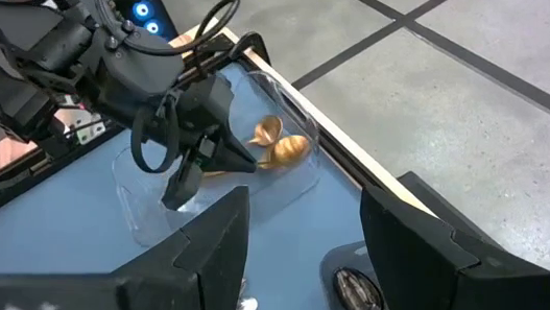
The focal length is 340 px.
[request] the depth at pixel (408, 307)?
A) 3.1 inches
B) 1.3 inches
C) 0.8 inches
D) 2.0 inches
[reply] A
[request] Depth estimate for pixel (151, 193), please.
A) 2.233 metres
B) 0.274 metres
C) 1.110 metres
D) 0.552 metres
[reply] D
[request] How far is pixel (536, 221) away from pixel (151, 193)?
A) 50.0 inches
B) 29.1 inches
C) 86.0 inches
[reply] A
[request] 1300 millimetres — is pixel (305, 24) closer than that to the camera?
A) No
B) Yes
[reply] A
